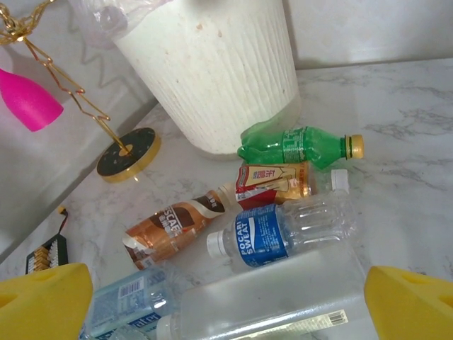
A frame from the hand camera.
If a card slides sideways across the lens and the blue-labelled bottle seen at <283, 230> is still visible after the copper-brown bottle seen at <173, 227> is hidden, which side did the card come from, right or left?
left

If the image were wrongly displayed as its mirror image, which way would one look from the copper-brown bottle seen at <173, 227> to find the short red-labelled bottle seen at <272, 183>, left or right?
left

